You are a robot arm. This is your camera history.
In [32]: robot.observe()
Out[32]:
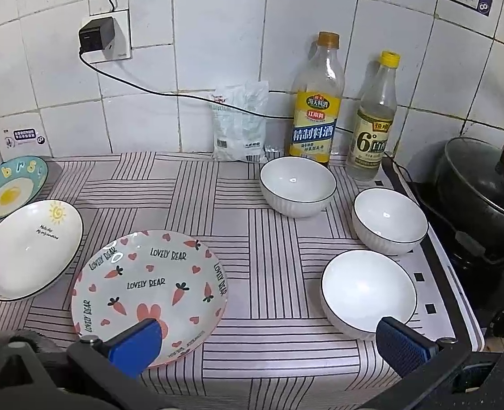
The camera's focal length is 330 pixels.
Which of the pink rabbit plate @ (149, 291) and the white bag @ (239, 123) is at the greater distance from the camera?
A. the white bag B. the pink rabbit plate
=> A. the white bag
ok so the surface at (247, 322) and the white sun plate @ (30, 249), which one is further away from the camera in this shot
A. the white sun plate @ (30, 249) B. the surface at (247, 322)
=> A. the white sun plate @ (30, 249)
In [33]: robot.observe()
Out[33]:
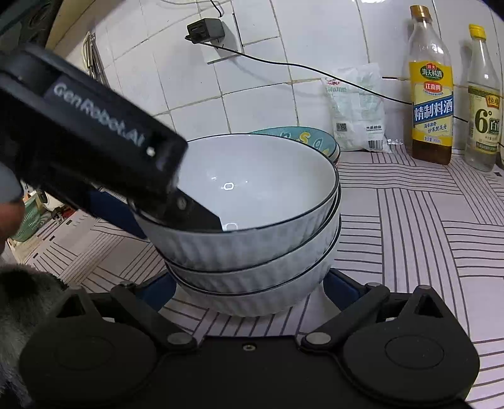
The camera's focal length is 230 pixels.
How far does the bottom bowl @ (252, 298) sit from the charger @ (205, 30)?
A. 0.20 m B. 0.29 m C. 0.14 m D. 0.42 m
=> D. 0.42 m
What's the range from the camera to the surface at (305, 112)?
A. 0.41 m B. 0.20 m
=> A. 0.41 m
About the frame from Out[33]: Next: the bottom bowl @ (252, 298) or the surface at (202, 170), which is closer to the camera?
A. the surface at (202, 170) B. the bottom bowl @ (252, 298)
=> B. the bottom bowl @ (252, 298)
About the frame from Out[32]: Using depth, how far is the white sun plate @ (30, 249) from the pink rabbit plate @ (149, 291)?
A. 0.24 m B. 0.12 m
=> A. 0.24 m
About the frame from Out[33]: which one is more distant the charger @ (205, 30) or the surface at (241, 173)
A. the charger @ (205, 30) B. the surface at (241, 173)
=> A. the charger @ (205, 30)
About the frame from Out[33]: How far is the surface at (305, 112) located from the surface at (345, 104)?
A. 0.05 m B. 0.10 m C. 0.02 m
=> B. 0.10 m
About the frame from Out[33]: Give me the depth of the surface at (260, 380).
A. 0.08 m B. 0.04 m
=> B. 0.04 m
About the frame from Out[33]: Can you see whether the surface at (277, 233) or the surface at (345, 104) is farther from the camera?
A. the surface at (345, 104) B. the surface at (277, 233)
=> A. the surface at (345, 104)
